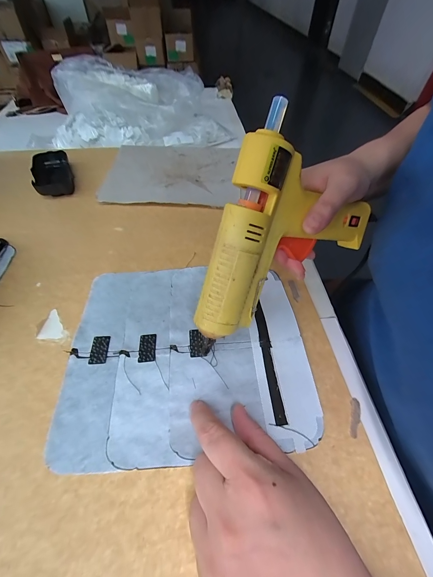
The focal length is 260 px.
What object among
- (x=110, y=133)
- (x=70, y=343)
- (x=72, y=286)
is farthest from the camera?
(x=110, y=133)

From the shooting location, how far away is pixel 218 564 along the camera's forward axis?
0.13 meters

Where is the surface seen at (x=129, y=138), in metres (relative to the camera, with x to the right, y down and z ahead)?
(-0.195, -0.333, 0.571)

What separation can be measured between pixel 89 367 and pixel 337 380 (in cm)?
23.3

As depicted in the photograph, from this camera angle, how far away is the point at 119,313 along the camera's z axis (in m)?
0.28

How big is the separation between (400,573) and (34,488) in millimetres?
253

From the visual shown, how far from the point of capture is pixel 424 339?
18.3cm

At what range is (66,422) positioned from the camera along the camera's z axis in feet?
0.70

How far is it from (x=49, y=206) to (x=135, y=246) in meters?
0.17

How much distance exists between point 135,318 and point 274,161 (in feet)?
0.65

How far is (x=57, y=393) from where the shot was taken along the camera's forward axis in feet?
0.75

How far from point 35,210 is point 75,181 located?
8.3 centimetres

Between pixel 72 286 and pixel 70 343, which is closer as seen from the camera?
pixel 70 343

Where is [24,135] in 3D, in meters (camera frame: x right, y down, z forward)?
(-0.625, -0.500, 0.836)

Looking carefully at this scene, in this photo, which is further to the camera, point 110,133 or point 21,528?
point 110,133

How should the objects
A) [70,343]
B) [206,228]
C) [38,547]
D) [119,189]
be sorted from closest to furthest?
[38,547] < [70,343] < [206,228] < [119,189]

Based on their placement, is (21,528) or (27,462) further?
(27,462)

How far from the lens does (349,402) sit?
0.23 meters

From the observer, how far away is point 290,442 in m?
0.21

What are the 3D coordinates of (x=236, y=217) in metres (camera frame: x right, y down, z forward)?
(0.015, -0.053, 0.194)

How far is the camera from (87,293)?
0.30 m

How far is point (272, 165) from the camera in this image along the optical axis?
183 millimetres

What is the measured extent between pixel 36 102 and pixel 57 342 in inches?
34.07
